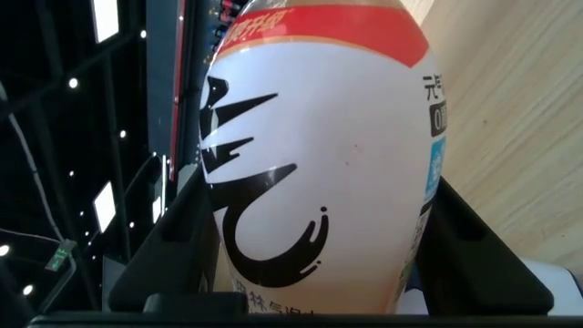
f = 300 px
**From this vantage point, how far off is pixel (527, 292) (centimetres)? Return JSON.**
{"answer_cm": 6.4}

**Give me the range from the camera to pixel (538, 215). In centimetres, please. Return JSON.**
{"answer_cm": 15.0}

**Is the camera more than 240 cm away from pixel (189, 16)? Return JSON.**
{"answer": false}

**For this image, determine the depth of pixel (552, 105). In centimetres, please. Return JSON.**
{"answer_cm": 15.8}

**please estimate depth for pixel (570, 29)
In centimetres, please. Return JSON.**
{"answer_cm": 16.0}

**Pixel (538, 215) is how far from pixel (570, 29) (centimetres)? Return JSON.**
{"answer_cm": 10.3}

